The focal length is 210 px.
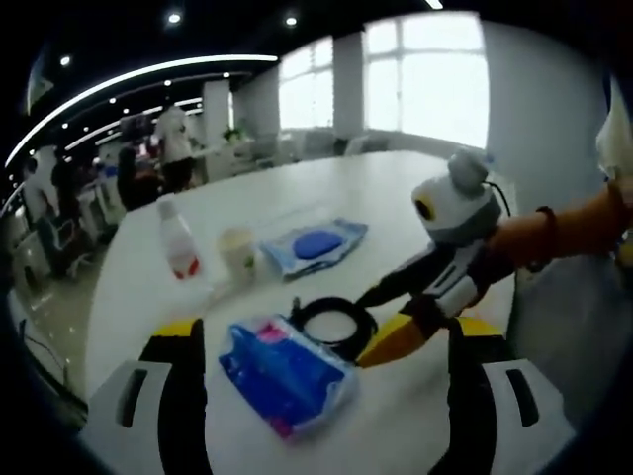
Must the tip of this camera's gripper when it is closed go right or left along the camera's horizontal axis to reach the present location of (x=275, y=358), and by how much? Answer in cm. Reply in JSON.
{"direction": "left", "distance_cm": 4.6}

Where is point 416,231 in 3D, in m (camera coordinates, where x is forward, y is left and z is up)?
(0.482, -0.224, 0.001)

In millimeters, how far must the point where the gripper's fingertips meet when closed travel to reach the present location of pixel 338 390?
98

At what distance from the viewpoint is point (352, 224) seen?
0.471 metres

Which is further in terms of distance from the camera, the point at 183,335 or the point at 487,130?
the point at 487,130

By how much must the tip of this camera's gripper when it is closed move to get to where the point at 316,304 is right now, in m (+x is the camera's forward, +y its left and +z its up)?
(0.159, 0.009, -0.052)

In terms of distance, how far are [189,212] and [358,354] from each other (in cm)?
68.3

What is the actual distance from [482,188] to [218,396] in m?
0.346

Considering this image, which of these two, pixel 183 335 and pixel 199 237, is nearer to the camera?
pixel 183 335

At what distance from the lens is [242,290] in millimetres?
317

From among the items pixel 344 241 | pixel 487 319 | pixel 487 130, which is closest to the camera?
pixel 487 319

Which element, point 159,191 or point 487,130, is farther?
point 159,191

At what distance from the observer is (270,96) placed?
4.033 meters

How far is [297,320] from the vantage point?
0.256 m

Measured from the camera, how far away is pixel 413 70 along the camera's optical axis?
1.828m

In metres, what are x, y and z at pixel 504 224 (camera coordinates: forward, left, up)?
(0.146, -0.172, 0.007)

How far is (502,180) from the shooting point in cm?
112.3

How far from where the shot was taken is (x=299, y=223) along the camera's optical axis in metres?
0.525

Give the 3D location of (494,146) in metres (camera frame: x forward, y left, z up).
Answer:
(1.522, -1.748, 0.876)

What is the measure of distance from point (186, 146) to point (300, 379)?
2.736 metres

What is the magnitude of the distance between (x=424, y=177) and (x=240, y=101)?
6282 mm

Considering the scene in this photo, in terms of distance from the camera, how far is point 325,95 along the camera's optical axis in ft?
9.791

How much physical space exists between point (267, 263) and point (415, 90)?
2649 millimetres

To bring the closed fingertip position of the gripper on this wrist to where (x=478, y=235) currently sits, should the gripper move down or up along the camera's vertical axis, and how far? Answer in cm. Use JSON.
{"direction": "up", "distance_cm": 4.7}

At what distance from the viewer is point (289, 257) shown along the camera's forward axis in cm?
38.3

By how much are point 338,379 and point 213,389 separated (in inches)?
5.84

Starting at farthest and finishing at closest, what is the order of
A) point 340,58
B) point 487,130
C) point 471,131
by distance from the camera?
1. point 340,58
2. point 471,131
3. point 487,130
